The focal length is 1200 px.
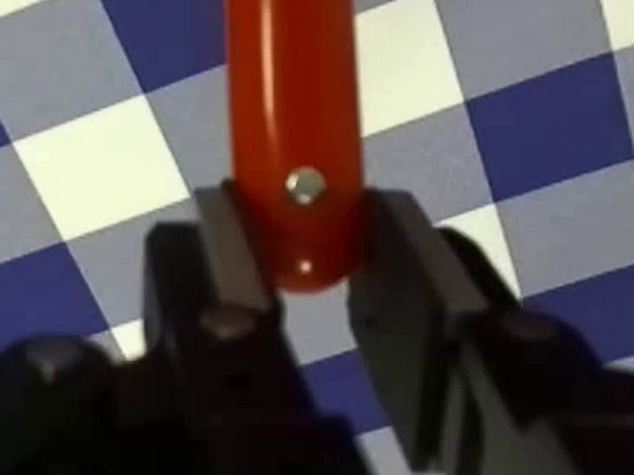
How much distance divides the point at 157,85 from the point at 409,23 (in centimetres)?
7.4

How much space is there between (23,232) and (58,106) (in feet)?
0.158

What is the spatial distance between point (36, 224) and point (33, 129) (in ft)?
0.117

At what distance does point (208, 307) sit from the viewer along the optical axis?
137mm

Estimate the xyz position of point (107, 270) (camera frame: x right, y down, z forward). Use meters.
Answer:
(-0.068, 0.011, 0.389)

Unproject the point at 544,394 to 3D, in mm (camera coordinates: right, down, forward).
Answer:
(21, 15, 125)

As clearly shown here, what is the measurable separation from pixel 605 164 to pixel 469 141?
4.3 cm

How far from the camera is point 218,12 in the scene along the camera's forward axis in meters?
0.341

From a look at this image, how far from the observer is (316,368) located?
4.93 inches

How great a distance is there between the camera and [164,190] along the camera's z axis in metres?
0.373

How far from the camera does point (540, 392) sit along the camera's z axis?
126 mm

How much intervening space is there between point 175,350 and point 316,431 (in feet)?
0.082

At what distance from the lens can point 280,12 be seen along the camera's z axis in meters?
0.160

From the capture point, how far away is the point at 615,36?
36.6cm

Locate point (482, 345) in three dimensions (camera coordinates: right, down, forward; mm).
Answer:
(17, 11, 133)

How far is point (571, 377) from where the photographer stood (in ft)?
0.428

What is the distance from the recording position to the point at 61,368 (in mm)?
115
